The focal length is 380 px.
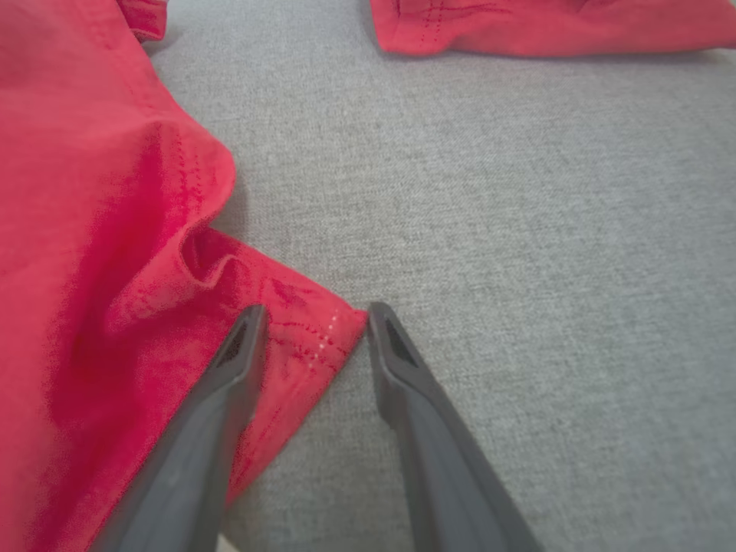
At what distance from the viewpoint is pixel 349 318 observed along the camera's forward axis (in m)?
0.104

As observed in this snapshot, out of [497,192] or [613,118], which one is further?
[613,118]

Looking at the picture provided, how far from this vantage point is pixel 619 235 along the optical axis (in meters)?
0.118

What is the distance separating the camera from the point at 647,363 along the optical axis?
0.317 feet

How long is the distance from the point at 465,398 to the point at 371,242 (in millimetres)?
51

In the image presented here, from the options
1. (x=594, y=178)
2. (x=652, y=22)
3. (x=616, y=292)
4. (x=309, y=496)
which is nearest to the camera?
(x=309, y=496)

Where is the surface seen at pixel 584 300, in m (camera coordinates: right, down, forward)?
(0.057, 0.007, 0.106)

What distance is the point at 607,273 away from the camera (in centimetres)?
11.1

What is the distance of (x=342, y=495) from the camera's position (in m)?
0.080

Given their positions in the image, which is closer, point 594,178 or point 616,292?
point 616,292

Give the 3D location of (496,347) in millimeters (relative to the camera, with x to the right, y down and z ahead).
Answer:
(32, 18, 99)

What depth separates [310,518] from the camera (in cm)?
7.7

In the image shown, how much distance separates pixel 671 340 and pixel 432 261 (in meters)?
0.063

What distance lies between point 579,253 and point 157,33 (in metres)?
0.225

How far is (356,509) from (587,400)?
60 mm

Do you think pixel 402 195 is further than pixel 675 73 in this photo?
No

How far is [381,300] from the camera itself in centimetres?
10.5

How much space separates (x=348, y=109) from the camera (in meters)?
0.153

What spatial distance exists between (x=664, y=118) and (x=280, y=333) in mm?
160

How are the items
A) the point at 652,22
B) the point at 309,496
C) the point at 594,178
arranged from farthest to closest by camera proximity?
the point at 652,22
the point at 594,178
the point at 309,496

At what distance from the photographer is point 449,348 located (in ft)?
0.322

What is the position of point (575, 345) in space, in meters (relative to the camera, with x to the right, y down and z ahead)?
(0.052, 0.018, 0.099)

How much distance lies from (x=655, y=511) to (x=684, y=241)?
7.6 cm
